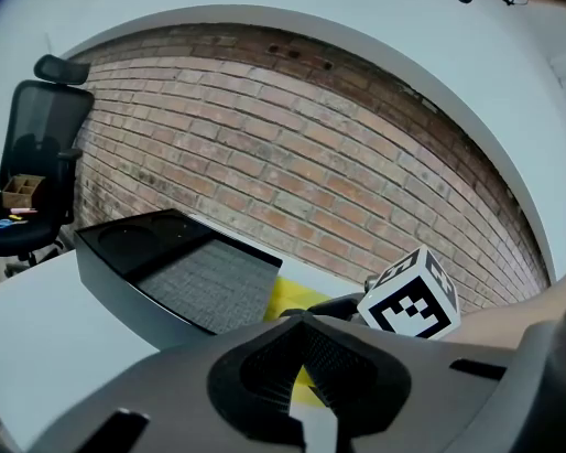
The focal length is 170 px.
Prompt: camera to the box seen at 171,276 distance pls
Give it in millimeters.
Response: Approx. 179 mm.

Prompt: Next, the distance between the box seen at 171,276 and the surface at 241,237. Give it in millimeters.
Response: Approx. 360 mm.

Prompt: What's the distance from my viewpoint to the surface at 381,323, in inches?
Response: Approx. 4 in.

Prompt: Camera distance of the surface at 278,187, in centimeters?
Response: Approx. 51 cm.

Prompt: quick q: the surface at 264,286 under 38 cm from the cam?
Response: Yep.

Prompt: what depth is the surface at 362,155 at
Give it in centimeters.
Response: Approx. 46 cm.

